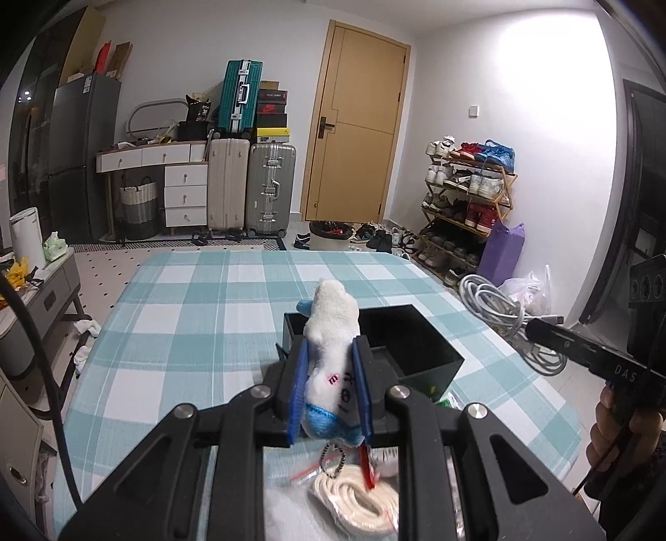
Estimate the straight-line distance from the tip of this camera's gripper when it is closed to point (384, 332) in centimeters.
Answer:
22.3

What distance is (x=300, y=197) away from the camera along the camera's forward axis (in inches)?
93.89

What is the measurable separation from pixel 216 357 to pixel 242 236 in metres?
1.72

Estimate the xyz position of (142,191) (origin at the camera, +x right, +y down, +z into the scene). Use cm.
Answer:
(-139.7, -63.4, 143.0)

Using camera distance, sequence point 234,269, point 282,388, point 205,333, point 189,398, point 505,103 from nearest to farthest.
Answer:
point 282,388 < point 189,398 < point 205,333 < point 234,269 < point 505,103

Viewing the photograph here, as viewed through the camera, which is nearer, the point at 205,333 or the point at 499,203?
the point at 205,333

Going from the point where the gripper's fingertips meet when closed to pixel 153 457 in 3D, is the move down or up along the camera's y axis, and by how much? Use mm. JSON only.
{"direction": "down", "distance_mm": 16}

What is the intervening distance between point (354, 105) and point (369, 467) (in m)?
2.64

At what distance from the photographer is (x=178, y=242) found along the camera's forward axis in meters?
1.64

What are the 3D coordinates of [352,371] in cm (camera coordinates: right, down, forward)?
(1.0, 4.2, 10.8)

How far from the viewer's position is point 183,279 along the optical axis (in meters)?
0.44

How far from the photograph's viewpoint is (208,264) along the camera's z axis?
50.6cm

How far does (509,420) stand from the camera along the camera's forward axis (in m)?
0.24

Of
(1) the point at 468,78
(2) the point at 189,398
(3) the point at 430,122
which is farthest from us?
(3) the point at 430,122

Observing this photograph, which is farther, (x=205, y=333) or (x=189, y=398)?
(x=205, y=333)

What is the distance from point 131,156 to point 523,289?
270.5 centimetres

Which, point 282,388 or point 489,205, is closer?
point 282,388

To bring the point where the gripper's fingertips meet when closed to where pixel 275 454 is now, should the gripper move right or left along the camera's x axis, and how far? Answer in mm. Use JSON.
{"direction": "left", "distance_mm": 52}

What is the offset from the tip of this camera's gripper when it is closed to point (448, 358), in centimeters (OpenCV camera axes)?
(13.5, 5.8, 13.1)

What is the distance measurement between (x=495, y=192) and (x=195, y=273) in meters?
1.54

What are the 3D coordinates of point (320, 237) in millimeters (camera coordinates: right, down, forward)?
(-59, -209, 1341)

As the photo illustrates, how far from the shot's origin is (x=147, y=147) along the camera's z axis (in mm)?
1302

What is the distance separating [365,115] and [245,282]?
2.38 m

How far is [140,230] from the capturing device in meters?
1.55

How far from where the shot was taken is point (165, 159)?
55.38 inches

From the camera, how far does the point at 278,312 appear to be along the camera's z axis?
400mm

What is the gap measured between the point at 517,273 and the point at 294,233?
5.634 ft
